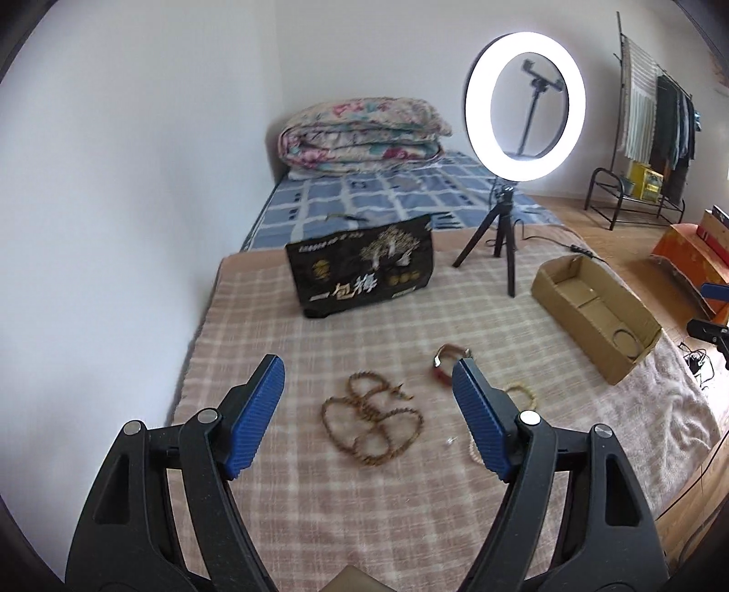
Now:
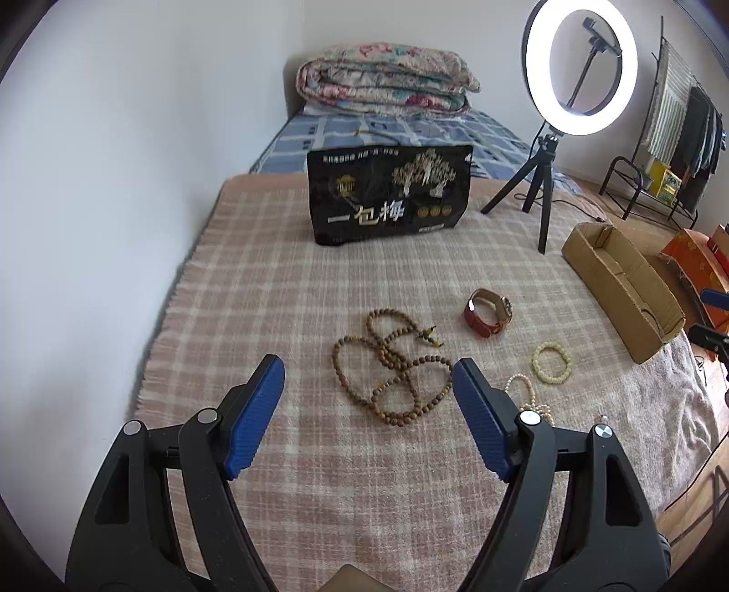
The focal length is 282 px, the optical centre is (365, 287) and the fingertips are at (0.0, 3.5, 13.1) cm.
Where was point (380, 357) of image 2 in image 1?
[359, 412]
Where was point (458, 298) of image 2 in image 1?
[427, 354]
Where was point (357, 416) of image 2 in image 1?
[343, 459]
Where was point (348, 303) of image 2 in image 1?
[333, 369]
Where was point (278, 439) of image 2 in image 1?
[282, 479]
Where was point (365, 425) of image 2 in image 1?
[350, 466]
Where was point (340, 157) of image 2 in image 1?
[313, 246]
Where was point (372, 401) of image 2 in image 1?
[354, 447]
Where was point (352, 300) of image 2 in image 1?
[336, 366]
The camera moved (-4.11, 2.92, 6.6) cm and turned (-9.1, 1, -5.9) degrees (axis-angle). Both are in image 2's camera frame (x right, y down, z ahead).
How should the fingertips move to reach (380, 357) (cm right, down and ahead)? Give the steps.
Same point in image 1: (359, 412)
Lens distortion: too large to triangulate
Depth by eye ~ 27.2 cm
Right of the camera ~ 1.5 cm
Down from the camera ~ 7.0 cm
From the fingertips = (right, down, depth) - fingertips = (1.5, 7.0, 27.2) - (0.0, 3.5, 13.1) = (1.5, 3.5, 14.1) cm
Between the fingers? no
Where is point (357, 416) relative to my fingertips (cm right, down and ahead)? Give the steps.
Same point in image 1: (343, 459)
Lens distortion: too large to triangulate
Depth by eye ~ 24.2 cm
Right of the camera ~ -0.7 cm
Down from the camera ~ 12.0 cm
From the fingertips = (right, down, depth) - fingertips = (-0.7, 12.0, 24.2) - (0.0, 3.5, 13.1) = (-0.7, 8.5, 11.1) cm
Between the fingers? no
